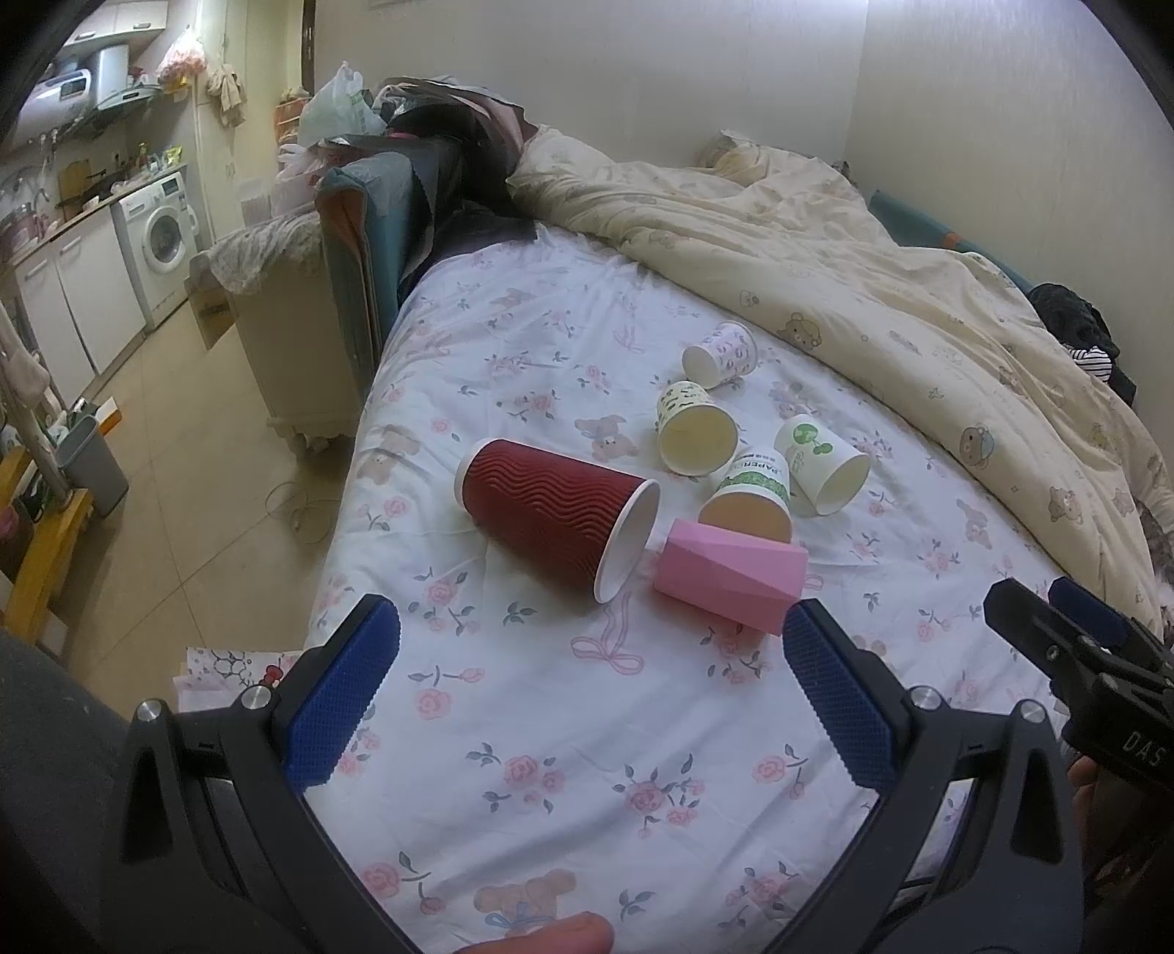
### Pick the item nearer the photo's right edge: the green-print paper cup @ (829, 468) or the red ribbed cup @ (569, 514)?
the green-print paper cup

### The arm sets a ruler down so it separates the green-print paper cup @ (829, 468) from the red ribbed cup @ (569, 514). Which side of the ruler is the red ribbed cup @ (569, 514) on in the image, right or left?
left

